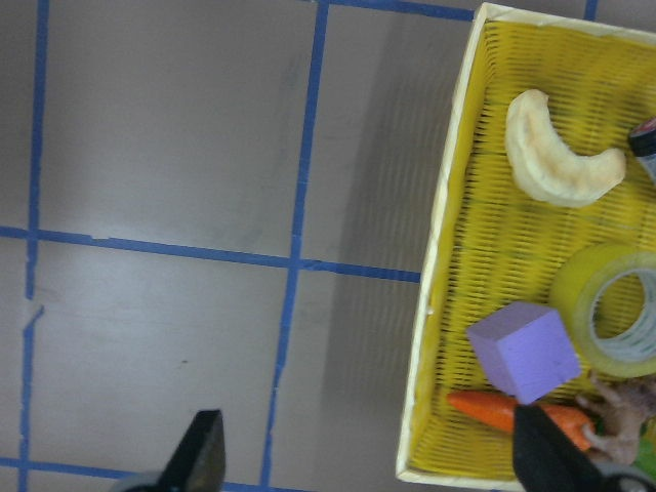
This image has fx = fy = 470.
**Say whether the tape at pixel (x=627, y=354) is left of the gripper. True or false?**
false

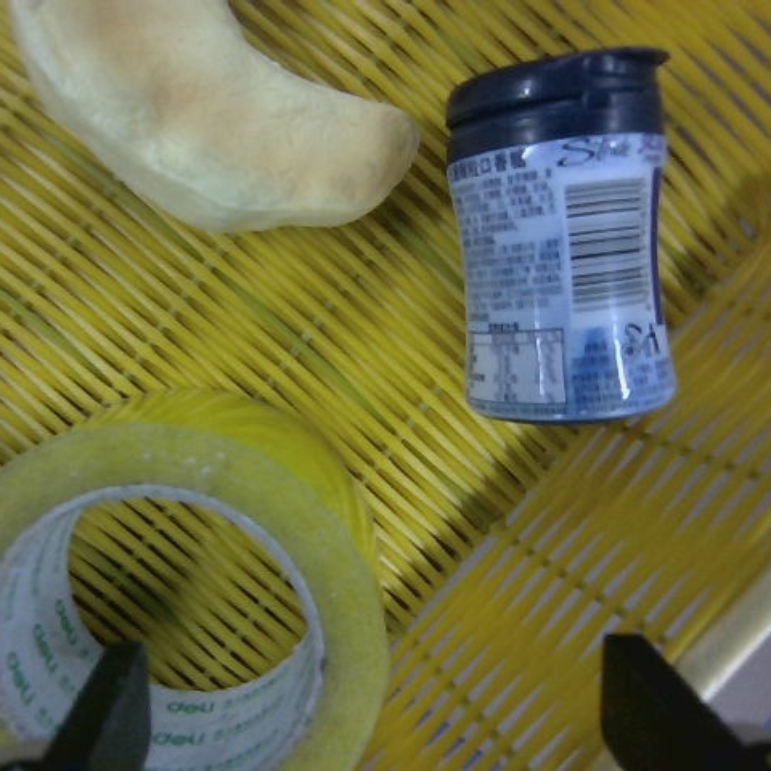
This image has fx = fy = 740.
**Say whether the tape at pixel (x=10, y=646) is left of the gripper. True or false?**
true

